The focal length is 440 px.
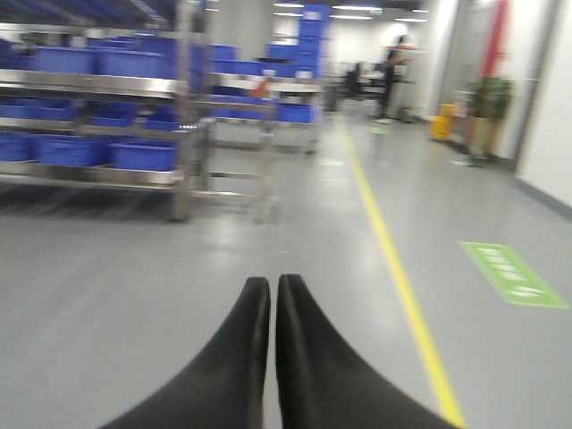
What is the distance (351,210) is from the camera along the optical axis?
326.0 centimetres

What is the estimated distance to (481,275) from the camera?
2.325 metres

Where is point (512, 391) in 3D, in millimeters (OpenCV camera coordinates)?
(780, 651, 1480)

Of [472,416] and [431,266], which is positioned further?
[431,266]

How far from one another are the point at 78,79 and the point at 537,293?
2691 millimetres

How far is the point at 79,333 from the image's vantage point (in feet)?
5.404

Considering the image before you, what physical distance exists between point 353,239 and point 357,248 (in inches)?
5.71

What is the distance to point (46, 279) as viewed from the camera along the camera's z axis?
6.677ft

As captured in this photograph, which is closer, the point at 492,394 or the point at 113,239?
the point at 492,394

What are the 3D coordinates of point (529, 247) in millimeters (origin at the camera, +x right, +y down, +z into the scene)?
(1561, 322, 2764)

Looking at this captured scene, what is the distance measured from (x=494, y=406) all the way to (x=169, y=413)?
5.381 feet

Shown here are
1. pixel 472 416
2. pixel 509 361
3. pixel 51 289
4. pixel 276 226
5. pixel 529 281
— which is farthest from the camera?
pixel 276 226

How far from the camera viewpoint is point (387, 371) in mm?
1540

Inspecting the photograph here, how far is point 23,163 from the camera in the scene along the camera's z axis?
8.801 feet

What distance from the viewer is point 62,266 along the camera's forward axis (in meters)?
2.163

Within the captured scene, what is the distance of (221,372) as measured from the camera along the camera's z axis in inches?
2.85

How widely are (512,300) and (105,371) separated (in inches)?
70.10

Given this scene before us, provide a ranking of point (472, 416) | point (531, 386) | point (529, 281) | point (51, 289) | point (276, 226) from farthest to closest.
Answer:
point (276, 226) → point (529, 281) → point (51, 289) → point (531, 386) → point (472, 416)

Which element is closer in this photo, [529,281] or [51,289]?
[51,289]

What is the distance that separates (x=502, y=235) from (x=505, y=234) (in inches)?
1.51

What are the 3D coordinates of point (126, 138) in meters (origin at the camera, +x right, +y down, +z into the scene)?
(-0.975, -0.364, 2.867)

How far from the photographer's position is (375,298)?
6.663 feet

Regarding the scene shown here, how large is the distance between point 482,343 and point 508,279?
718 millimetres
